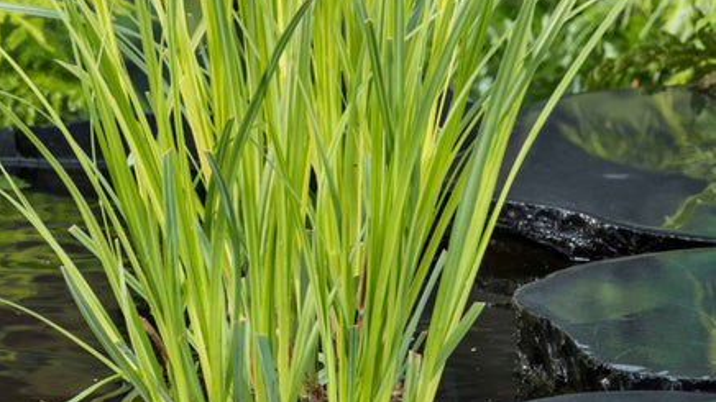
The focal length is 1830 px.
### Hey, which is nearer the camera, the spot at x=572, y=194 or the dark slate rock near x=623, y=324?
the dark slate rock near x=623, y=324

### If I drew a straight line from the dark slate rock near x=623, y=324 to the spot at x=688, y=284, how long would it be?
2.1 inches

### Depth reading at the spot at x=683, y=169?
41.2 inches

